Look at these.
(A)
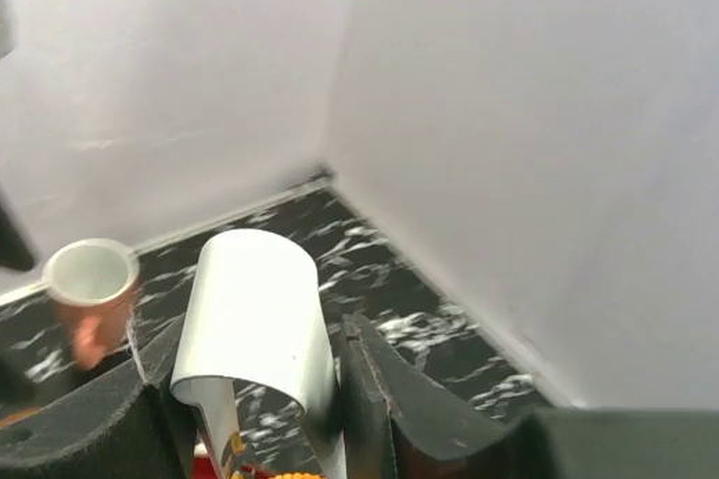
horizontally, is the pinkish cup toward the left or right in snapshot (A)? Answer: left
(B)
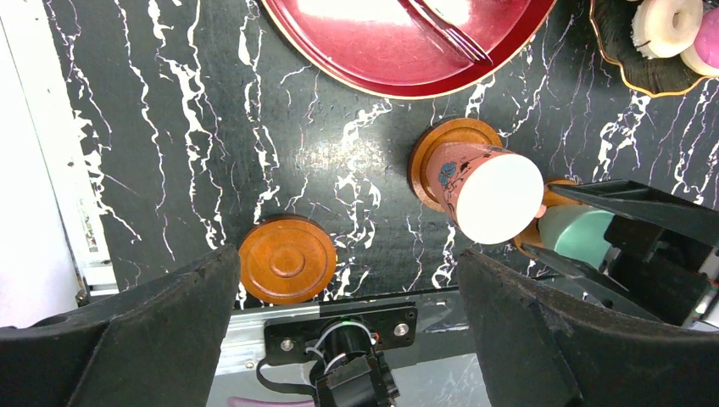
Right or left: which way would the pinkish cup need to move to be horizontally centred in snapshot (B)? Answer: left
